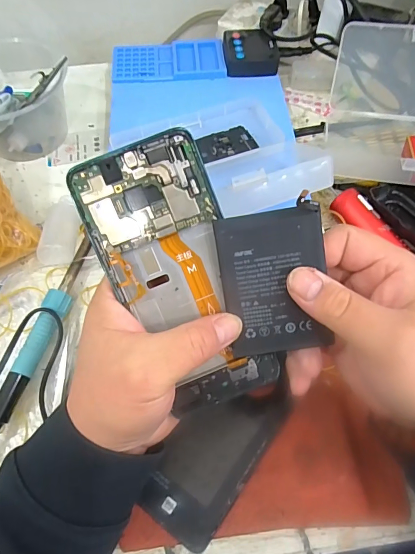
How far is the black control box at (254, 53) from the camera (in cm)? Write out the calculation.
Edge pixels: (223, 53), (279, 53)
Physical span across the view: about 7.5 cm
Apparent span = 279 - 223 = 56 px
Focal length: about 380 px
Distance = focal length * physical span / apparent span = 380 * 7.5 / 56 = 50.9 cm
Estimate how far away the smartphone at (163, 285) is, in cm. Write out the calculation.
Edge pixels: (124, 147), (223, 402)
Physical span across the view: about 16.2 cm
Apparent span = sqrt((223 - 124)^2 + (402 - 147)^2) = 274 px
Distance = focal length * physical span / apparent span = 380 * 16.2 / 274 = 22.5 cm
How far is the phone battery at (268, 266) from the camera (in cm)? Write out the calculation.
Edge pixels: (268, 211), (285, 351)
Physical span across the view: about 8.3 cm
Apparent span = sqrt((285 - 268)^2 + (351 - 211)^2) = 141 px
Distance = focal length * physical span / apparent span = 380 * 8.3 / 141 = 22.4 cm
